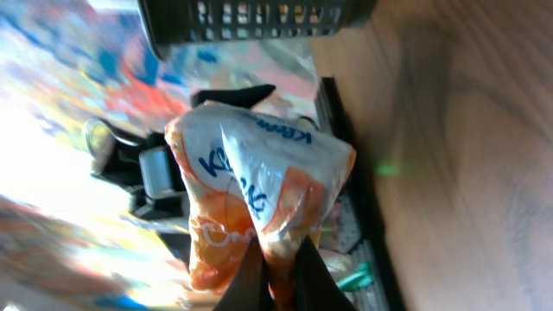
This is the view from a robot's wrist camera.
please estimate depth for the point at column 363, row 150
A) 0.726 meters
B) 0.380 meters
B
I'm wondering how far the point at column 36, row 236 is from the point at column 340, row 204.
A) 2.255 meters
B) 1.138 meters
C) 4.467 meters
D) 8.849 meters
A
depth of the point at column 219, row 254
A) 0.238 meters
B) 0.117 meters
B
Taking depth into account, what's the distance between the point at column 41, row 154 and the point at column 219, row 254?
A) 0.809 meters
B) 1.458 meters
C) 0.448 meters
B
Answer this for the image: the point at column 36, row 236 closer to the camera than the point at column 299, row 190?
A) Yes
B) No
B
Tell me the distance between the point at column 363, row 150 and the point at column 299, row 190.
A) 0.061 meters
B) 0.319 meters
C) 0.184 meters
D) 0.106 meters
B
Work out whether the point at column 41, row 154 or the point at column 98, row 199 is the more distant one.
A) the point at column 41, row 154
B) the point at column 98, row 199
B
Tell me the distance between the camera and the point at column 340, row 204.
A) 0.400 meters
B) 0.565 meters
A
